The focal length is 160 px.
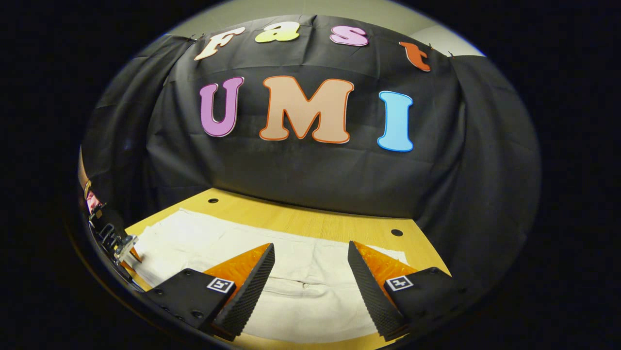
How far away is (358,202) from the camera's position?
2.085ft

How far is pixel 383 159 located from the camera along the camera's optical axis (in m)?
0.569

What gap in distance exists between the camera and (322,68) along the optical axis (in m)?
0.461

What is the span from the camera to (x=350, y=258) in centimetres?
13.8

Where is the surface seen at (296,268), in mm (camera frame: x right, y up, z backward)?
(-38, -256, -333)

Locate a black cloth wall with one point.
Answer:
(465, 194)

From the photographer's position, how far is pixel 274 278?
282 mm

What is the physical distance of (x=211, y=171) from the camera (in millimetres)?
637

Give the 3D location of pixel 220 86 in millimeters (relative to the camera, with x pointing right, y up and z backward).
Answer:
(-403, 463, -478)

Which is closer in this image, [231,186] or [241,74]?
[241,74]

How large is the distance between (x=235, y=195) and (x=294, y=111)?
54.9 centimetres

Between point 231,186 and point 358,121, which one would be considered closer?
point 358,121

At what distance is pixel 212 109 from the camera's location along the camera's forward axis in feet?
1.684

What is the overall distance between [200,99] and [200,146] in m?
0.261

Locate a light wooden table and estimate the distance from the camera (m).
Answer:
(310, 220), 0.593 m

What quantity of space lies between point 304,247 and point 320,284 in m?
0.155

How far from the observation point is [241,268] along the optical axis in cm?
9.1

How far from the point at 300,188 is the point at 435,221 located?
0.744 meters
